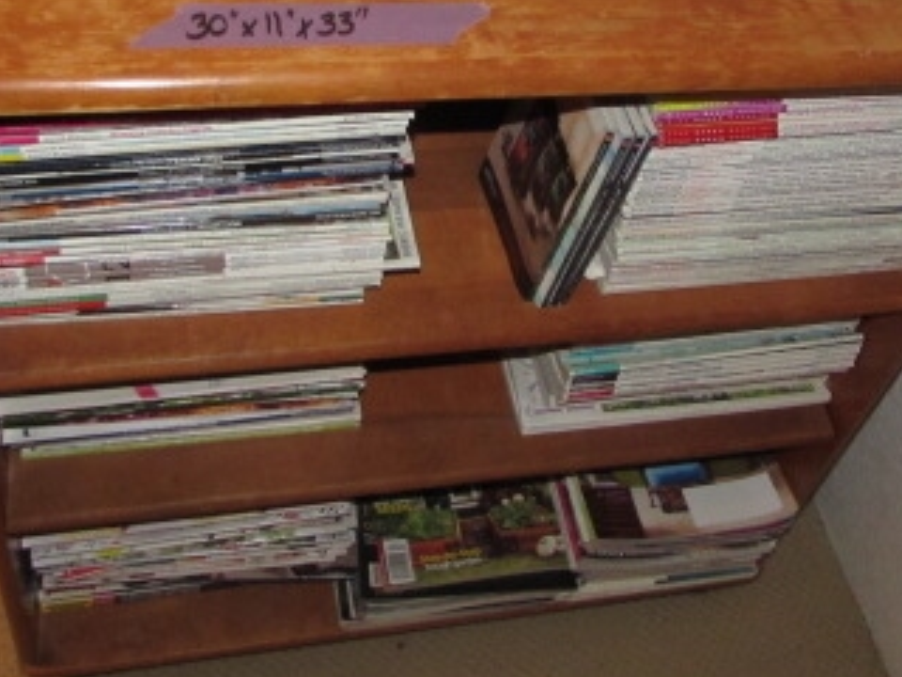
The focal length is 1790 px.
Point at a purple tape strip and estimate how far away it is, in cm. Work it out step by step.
Location: (308, 23)
Edges: (133, 43), (489, 9)
Size in the image = √((489 − 133)² + (43 − 9)²) = 358 px
Physical size ≈ 21.6 cm
Depth = focal length × physical size ÷ size in the image = 1790 × 21.6 ÷ 358 = 108.0 cm
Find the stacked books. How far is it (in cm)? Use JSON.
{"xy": [176, 212], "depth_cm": 117.1}
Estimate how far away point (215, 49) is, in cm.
105.7
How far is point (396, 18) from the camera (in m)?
1.098
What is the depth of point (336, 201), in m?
1.194
